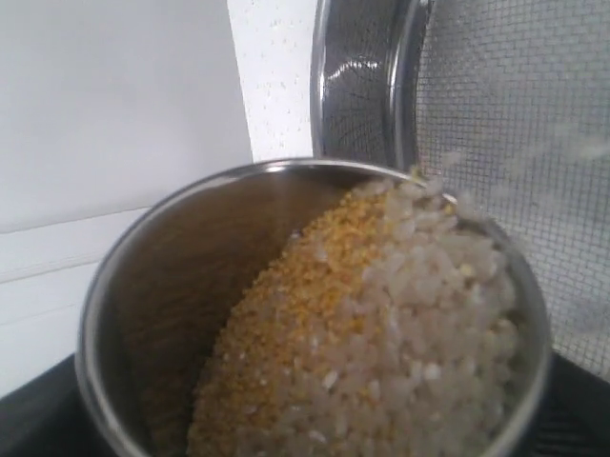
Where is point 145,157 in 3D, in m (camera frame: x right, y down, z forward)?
(-0.243, -0.077, 0.723)

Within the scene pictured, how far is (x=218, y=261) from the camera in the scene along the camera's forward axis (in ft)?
0.364

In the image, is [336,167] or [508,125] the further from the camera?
[508,125]

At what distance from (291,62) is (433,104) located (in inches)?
5.14

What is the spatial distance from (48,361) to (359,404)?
0.709m

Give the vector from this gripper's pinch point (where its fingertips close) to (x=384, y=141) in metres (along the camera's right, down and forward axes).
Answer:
(0.033, -0.060, 0.081)

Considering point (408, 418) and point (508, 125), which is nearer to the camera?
point (408, 418)

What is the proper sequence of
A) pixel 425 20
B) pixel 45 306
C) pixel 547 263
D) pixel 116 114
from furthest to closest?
pixel 116 114 → pixel 45 306 → pixel 425 20 → pixel 547 263

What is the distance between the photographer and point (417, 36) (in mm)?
193

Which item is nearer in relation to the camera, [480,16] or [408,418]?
[408,418]

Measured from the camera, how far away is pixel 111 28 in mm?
688

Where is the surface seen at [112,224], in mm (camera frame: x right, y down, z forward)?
(-282, 25, 698)

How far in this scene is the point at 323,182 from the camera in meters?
0.108

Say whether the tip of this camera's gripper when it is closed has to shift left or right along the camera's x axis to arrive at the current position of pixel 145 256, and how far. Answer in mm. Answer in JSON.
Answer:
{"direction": "left", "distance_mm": 34}

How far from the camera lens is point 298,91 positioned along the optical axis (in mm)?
299

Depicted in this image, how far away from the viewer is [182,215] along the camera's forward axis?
0.101m

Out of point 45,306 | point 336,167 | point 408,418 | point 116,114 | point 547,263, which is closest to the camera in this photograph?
point 408,418

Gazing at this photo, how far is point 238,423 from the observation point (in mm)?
67

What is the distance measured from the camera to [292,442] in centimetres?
6.2

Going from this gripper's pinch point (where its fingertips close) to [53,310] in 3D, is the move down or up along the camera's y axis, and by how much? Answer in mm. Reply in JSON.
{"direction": "down", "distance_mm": 111}

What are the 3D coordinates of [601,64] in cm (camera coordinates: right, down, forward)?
(9.0, -4.3, 14.3)

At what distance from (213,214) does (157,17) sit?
2.346 feet

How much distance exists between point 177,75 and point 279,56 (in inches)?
19.08

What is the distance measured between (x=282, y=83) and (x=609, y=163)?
0.694 ft

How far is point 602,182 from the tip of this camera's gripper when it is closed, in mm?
105

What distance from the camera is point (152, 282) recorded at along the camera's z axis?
9.9 centimetres

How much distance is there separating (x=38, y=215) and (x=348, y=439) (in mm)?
689
